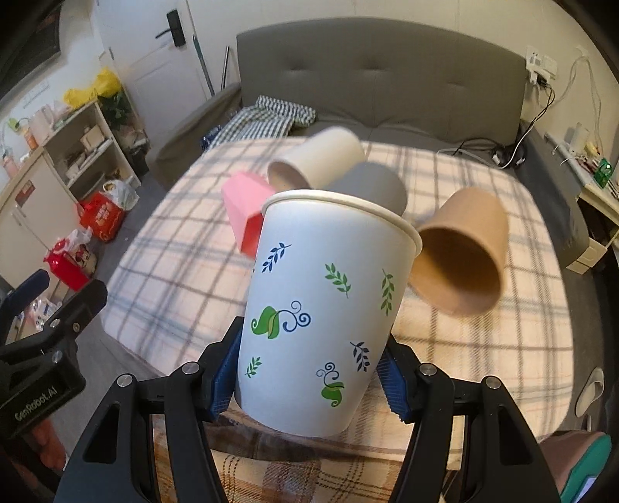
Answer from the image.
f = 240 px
Question: How wide should I open the fingers to get around the white paper cup?
Answer: 6cm

Question: Depth to the plaid table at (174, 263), please.
Answer: 25cm

Question: In the actual world, the white paper cup at (325, 310) is how far from the plaid table?
Answer: 24cm

